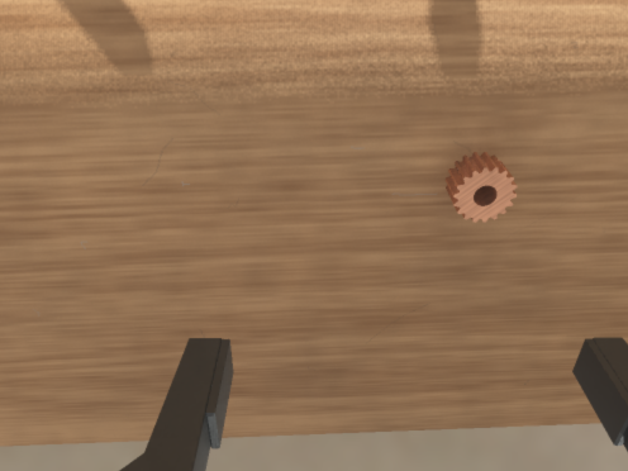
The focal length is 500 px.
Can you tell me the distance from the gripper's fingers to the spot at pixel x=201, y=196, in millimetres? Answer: 100 mm
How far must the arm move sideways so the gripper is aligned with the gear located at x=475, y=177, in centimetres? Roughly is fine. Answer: Right by 3 cm
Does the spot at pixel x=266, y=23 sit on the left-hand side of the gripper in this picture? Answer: Yes
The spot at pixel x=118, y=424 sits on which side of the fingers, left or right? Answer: Left
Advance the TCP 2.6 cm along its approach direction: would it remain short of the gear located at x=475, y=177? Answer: Yes
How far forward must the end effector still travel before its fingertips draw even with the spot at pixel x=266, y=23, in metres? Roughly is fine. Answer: 0.07 m
